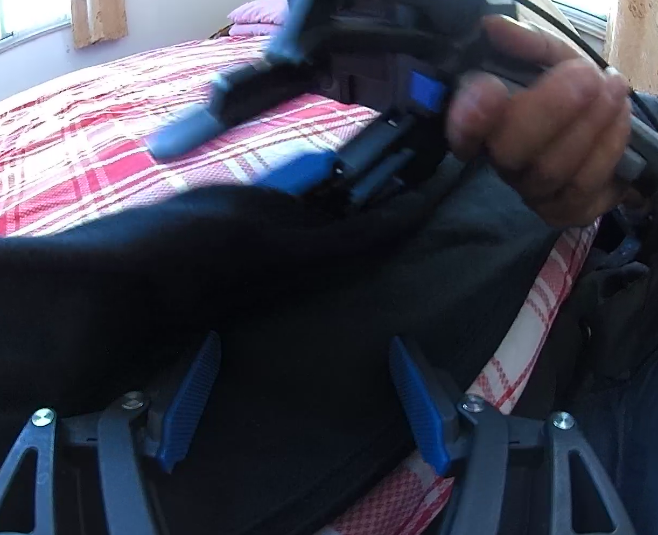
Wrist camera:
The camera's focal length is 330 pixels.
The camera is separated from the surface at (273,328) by 11 centimeters.
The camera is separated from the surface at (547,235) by 18 centimeters.
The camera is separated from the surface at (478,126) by 10 centimeters.
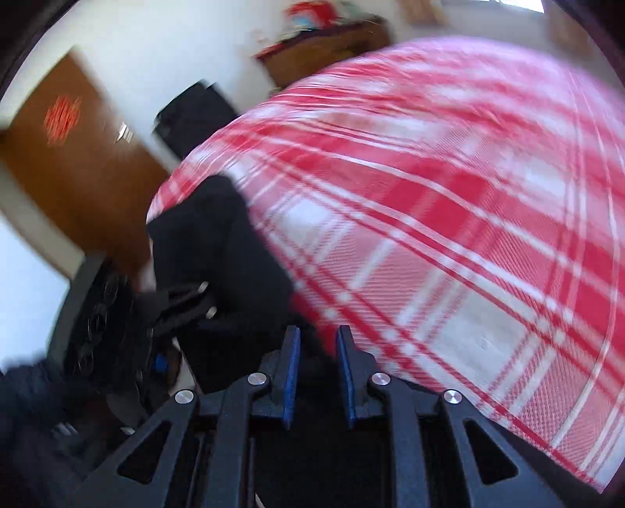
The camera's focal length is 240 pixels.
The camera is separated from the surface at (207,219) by 21 centimeters.
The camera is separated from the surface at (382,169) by 18 centimeters.
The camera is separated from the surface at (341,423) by 11 centimeters.
